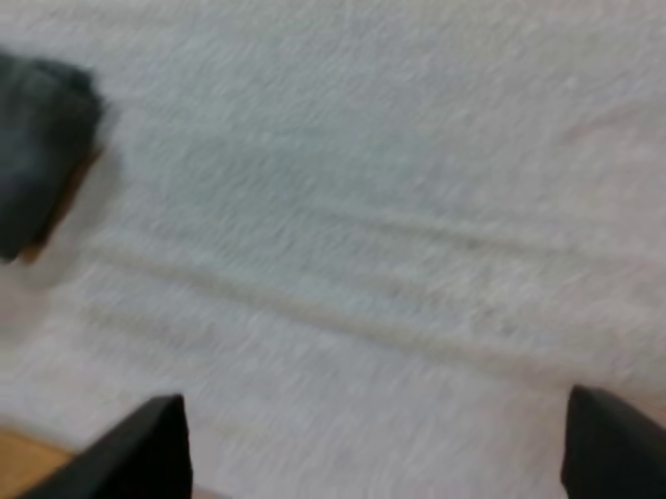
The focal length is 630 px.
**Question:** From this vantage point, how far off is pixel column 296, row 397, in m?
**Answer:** ~0.410 meters

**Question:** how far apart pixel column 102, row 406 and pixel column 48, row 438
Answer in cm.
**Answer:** ~5.6 centimeters

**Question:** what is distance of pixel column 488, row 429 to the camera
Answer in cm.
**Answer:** ~36.1 centimeters

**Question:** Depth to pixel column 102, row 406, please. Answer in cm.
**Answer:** ~47.2 centimeters

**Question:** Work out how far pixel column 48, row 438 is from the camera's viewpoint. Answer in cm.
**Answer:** ~48.7 centimeters

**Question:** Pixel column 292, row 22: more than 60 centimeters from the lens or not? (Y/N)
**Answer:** N

